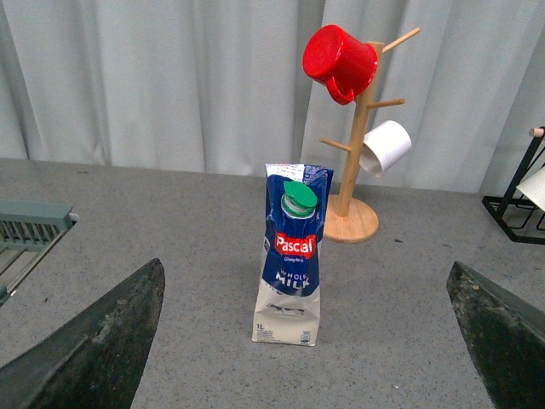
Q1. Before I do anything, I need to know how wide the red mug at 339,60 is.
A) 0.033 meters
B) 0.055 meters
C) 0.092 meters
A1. C) 0.092 meters

